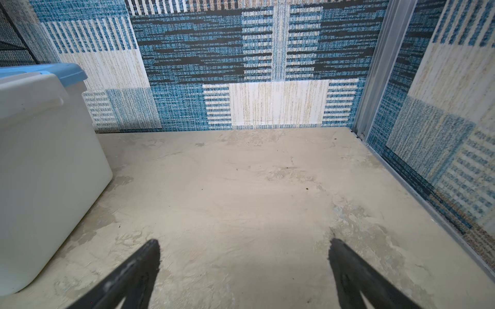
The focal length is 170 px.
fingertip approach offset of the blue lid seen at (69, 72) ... 19 centimeters
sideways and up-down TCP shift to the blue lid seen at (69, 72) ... left by 23 centimeters, up by 7 centimeters
